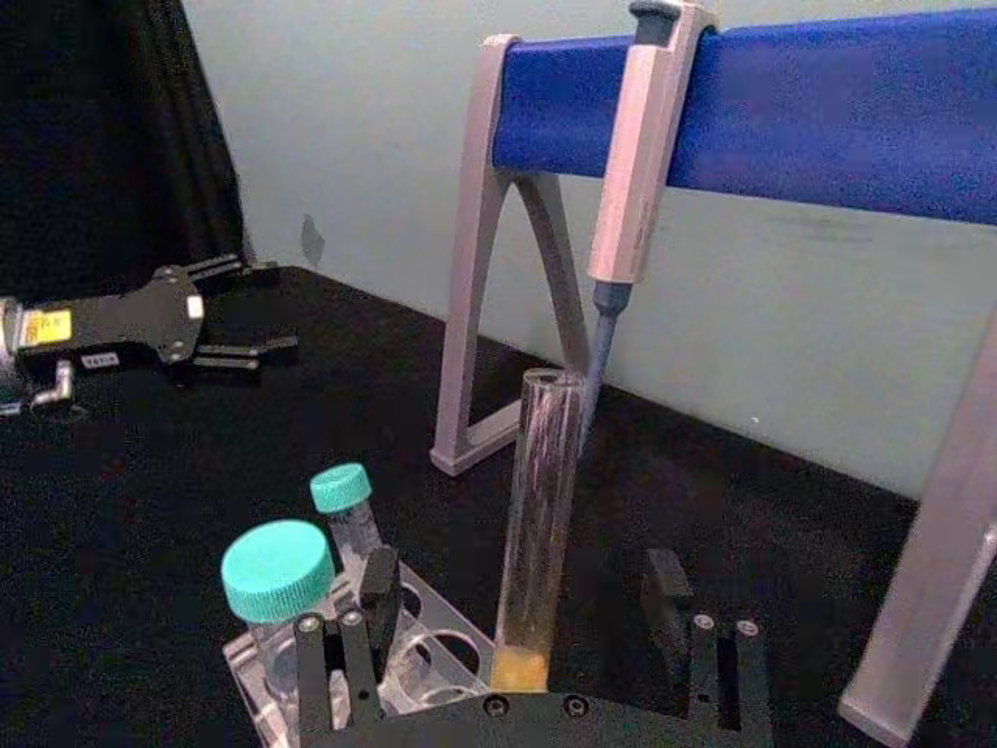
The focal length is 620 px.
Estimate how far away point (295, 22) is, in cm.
66.8
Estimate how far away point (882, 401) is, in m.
0.38
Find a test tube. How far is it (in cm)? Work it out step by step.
Pixel: (552, 393)
Edges: (508, 528), (566, 534)
Size in the image = √((566 − 508)² + (534 − 528)²) = 58 px
True size ≈ 1.7 cm
Distance from the camera = focal length × true size ÷ size in the image = 620 × 1.7 ÷ 58 = 18.2 cm
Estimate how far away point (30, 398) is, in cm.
35.3
